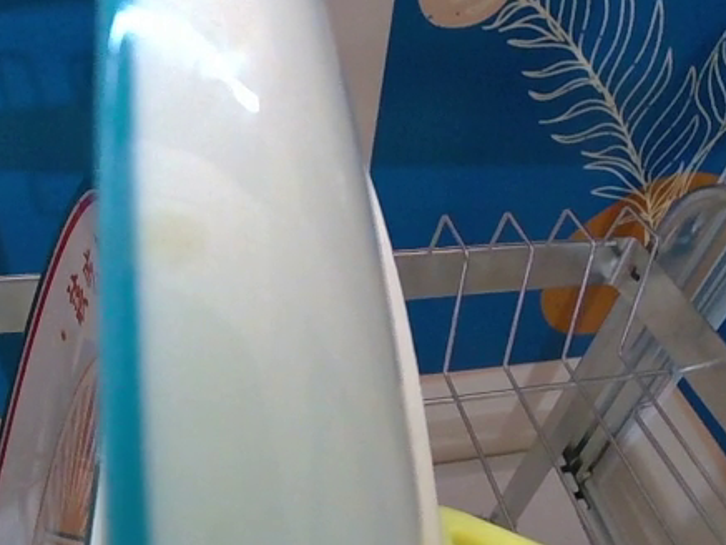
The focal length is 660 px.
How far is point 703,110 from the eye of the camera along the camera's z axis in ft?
1.333

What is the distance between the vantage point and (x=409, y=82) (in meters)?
0.347

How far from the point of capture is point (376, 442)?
0.188ft

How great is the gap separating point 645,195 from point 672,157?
0.031 metres

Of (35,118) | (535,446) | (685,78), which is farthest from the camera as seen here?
(535,446)

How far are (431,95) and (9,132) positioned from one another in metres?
0.213

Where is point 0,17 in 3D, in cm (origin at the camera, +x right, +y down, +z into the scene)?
(-15.5, -10.9, 28.2)

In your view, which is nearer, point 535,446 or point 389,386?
point 389,386

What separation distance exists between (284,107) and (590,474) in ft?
2.204

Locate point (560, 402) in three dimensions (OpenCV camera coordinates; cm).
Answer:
(12.2, 8.0, 39.9)

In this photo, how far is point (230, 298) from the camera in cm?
5.4

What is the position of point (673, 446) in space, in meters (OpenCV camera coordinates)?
(0.272, 0.152, 0.561)

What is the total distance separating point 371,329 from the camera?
6.1 centimetres

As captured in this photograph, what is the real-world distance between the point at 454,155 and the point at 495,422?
305 millimetres

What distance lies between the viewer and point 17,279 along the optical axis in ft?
0.778

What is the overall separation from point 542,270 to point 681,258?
62 mm

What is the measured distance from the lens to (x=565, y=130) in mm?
392

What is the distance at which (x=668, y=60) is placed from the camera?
375 mm

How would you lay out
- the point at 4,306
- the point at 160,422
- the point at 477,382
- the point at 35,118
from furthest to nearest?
the point at 477,382 → the point at 35,118 → the point at 4,306 → the point at 160,422

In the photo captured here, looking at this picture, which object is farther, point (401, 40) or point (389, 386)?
point (401, 40)

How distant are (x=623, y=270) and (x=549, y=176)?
0.371 ft

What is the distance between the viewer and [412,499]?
60mm
